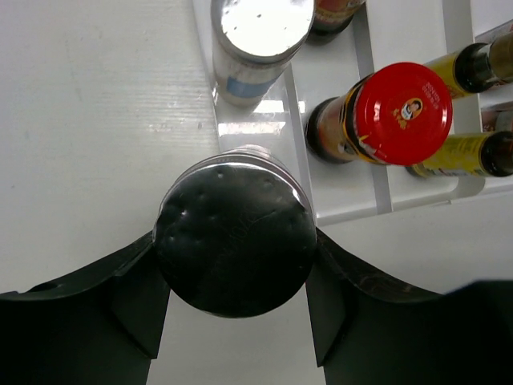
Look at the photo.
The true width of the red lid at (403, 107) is 6.5 centimeters.
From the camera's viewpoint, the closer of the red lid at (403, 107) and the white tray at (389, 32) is the red lid.
